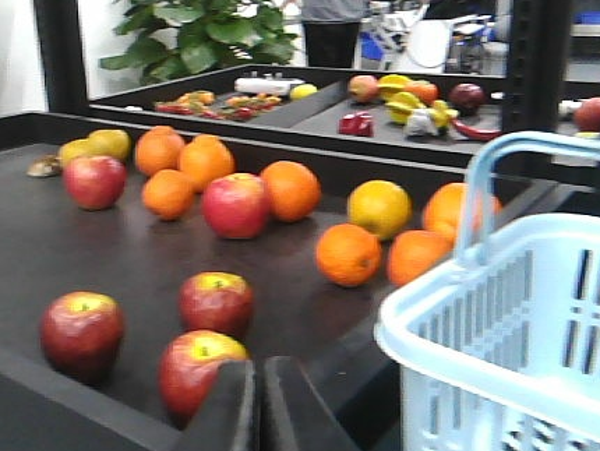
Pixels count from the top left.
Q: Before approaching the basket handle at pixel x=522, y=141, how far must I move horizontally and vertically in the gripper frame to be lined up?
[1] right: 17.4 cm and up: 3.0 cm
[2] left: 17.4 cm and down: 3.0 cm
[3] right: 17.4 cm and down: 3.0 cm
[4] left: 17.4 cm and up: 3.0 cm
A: [3]
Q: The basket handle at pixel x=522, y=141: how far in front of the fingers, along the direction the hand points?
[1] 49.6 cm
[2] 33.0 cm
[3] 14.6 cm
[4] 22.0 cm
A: [2]
